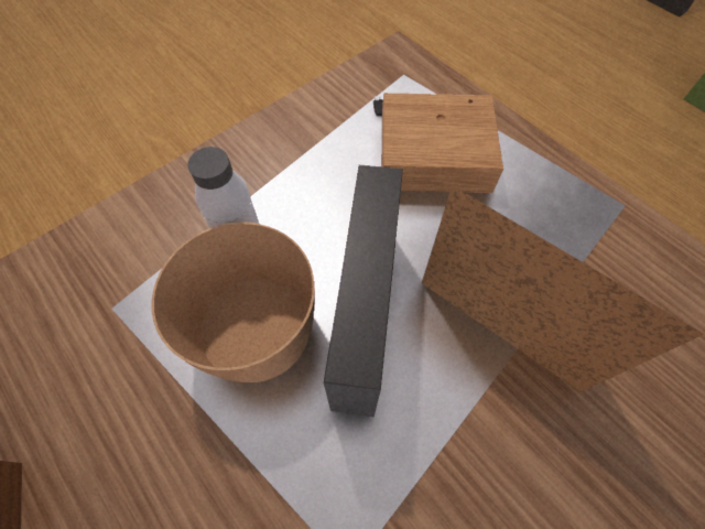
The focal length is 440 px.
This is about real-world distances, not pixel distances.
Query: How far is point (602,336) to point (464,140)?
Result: roughly 23.4 cm
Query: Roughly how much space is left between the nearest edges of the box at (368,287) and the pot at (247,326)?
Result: roughly 1.8 cm
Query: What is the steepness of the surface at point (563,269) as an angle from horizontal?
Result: roughly 90°
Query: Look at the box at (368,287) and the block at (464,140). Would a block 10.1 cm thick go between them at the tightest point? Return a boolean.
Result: false
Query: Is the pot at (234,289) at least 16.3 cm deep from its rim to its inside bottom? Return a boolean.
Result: false
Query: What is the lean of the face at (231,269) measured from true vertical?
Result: roughly 10°
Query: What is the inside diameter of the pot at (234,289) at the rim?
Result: roughly 11.3 cm
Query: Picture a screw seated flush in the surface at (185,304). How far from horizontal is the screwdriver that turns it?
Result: roughly 8°
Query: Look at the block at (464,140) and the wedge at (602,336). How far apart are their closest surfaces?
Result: roughly 8.3 cm
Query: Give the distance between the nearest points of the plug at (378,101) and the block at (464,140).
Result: roughly 0.4 cm
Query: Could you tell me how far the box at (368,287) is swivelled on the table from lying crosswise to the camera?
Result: roughly 82°
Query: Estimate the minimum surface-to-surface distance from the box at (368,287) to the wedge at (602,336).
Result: roughly 3.1 cm
